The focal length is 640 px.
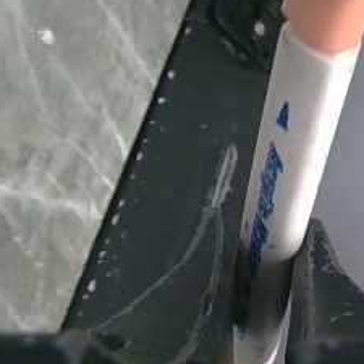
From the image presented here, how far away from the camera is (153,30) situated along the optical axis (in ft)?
1.33

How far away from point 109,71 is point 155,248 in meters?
0.11

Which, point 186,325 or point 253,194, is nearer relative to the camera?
point 186,325

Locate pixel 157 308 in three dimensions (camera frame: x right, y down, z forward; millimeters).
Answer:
(-3, 17, 91)

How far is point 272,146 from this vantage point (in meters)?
0.11

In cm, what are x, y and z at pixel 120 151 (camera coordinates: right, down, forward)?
(-3.4, -1.8, 37.6)

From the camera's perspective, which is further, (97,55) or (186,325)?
(97,55)

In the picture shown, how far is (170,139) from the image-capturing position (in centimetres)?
40.1

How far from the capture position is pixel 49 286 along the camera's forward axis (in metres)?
0.33

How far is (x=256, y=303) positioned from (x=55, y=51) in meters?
0.29

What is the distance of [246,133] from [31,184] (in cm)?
16.7

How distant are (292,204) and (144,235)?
0.27 meters

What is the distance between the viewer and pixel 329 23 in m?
0.08

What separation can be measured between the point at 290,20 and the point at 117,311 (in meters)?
0.29

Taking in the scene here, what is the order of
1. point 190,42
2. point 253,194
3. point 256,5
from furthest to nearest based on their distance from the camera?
point 256,5 > point 190,42 > point 253,194

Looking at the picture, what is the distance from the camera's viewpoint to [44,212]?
338mm

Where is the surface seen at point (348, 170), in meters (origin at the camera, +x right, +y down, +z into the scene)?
(0.144, -0.010, 0.535)

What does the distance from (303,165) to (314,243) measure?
0.02m

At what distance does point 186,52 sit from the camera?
421 millimetres

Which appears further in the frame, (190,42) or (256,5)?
(256,5)

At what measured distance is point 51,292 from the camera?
0.33 meters

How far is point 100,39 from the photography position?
0.38 meters

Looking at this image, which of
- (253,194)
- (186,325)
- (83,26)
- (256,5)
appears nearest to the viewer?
(186,325)
